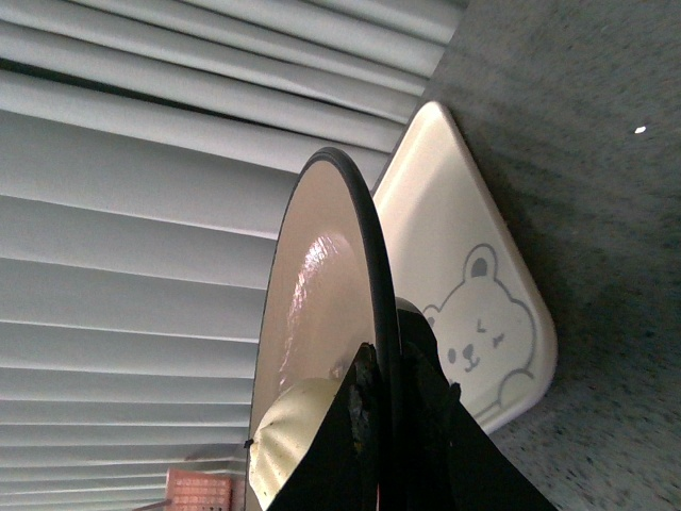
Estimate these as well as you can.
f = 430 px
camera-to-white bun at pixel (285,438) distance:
15.2cm
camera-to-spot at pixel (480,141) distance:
29.8cm
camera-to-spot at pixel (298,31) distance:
35.0cm
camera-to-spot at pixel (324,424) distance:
7.0cm
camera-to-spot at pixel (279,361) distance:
25.3cm
